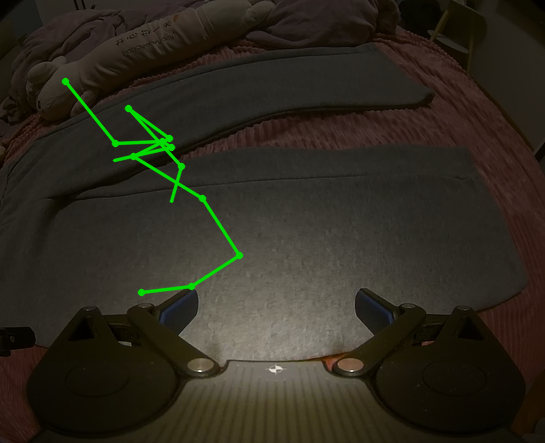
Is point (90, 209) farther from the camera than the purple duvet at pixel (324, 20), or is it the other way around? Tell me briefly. Farther: the purple duvet at pixel (324, 20)
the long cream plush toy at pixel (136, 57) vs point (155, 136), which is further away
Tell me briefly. The long cream plush toy at pixel (136, 57) is deeper.
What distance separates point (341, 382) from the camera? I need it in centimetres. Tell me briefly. I'd say 5.0 cm.
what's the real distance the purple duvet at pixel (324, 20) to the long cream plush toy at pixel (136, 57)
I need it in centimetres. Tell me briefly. They're about 43.7 cm apart.
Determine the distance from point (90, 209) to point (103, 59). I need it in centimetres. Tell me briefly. It comes to 41.2 cm.
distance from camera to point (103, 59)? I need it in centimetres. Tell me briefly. Depth: 38.7 cm.
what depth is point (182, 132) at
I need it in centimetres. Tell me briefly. About 34.6 cm from the camera.
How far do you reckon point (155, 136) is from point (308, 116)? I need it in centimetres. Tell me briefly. ~23.8 cm
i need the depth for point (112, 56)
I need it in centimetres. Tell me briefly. About 39.0 cm from the camera.
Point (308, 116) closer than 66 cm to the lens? Yes
